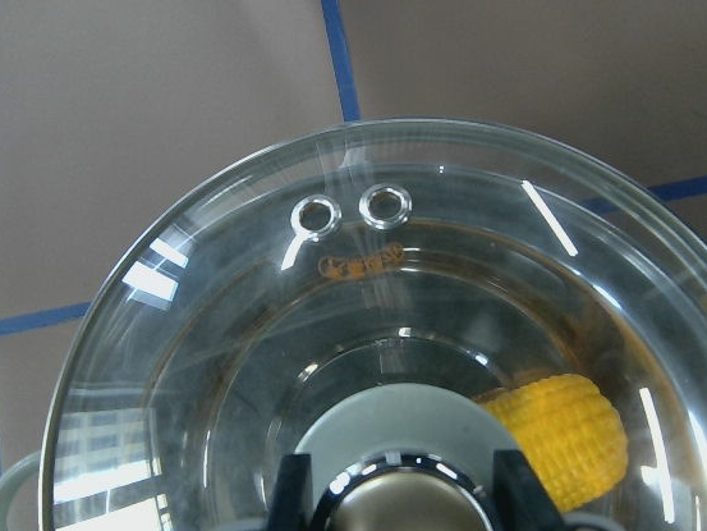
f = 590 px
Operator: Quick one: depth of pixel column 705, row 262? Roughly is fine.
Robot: 0.19 m.
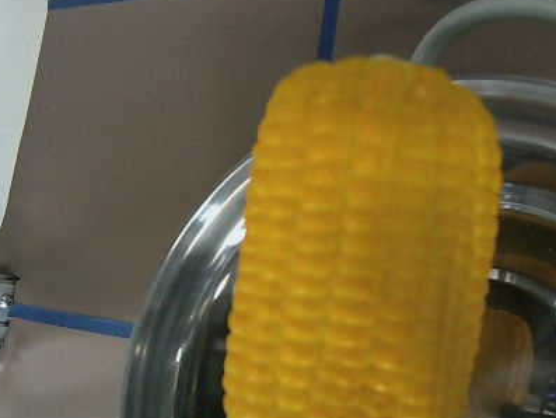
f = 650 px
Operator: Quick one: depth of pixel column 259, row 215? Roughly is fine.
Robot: 0.12 m.
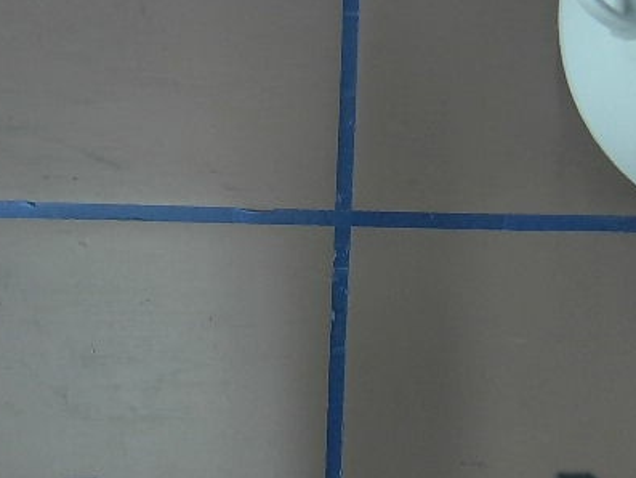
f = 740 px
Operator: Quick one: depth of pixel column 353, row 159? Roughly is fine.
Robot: 0.45 m.
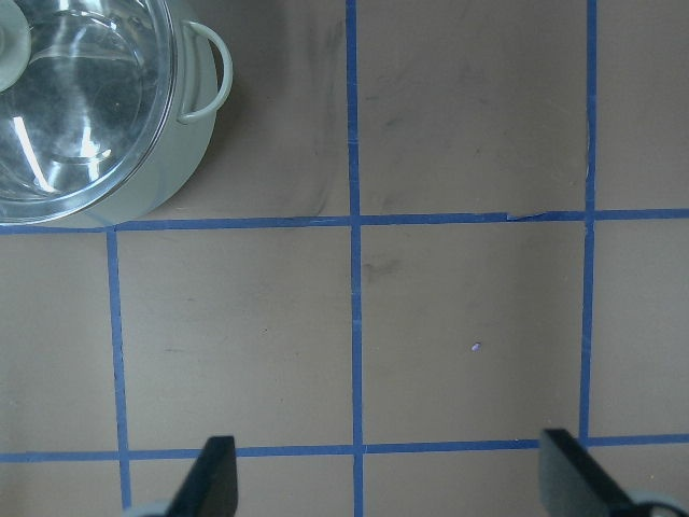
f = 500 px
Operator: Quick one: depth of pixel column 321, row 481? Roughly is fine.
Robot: 0.52 m.
